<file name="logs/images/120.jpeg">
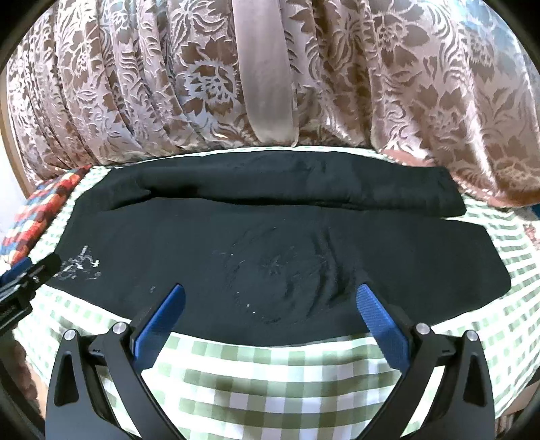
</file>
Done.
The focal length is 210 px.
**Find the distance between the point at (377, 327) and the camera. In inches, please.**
3.1 in

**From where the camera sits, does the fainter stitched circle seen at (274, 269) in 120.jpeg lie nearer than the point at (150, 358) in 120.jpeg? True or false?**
false

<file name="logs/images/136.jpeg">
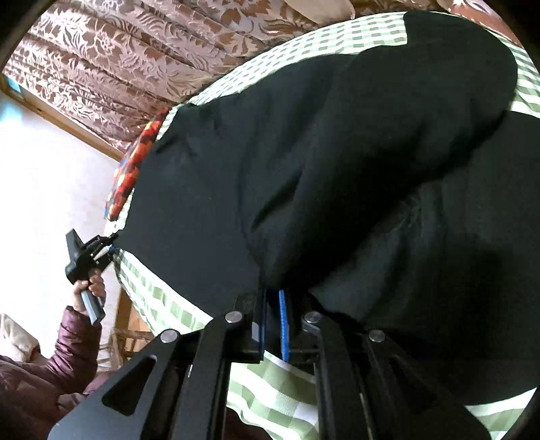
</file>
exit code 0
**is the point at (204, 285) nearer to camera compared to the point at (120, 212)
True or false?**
true

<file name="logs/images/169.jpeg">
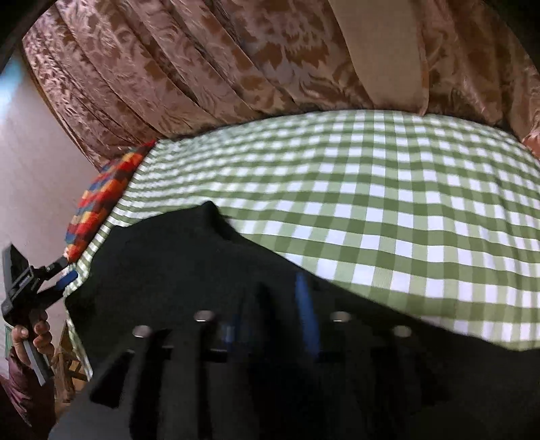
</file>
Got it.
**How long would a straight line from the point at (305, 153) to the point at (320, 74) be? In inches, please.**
5.6 in

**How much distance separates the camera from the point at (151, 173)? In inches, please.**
17.3 in

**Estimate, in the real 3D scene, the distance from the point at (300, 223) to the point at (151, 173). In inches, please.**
17.0 in

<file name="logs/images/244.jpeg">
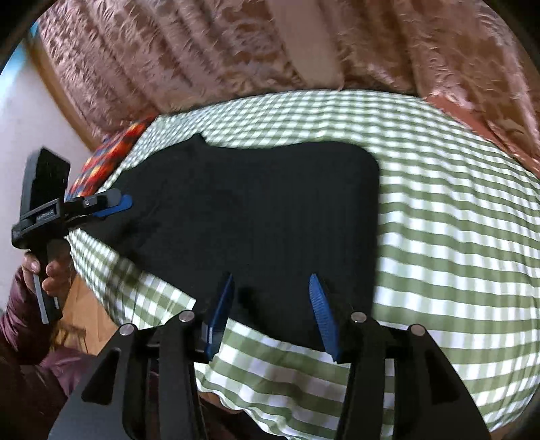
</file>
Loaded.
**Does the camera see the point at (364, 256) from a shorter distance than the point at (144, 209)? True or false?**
true

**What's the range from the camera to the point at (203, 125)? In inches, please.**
17.2 in

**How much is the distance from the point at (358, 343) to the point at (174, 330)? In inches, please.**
2.7 in

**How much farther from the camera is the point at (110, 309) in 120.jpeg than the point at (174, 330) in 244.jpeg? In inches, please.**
4.3 in

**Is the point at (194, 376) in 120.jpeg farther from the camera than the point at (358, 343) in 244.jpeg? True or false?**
true

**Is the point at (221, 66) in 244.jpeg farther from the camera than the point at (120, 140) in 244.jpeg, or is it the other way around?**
the point at (120, 140) in 244.jpeg

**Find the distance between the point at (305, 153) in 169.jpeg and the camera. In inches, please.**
9.3 in

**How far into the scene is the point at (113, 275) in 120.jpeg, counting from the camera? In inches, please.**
8.1 in

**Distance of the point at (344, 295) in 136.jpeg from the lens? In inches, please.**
3.7 in

